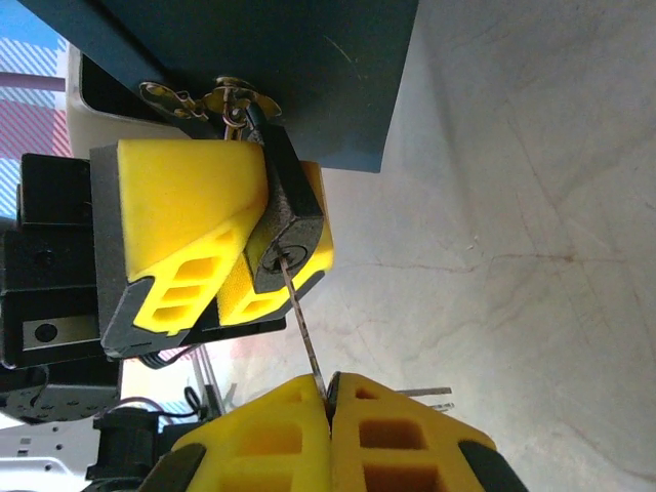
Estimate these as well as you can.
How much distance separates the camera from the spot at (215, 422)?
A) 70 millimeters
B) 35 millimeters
A) 70 millimeters
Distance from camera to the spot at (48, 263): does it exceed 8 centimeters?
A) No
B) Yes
B) Yes
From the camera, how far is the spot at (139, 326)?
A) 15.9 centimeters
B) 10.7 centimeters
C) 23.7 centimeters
B) 10.7 centimeters
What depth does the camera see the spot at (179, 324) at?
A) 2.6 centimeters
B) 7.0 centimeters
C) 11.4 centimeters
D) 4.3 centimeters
C) 11.4 centimeters
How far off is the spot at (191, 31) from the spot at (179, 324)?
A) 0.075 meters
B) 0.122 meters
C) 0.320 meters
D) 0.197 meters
A) 0.075 meters
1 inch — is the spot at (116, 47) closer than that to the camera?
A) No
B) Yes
A) No
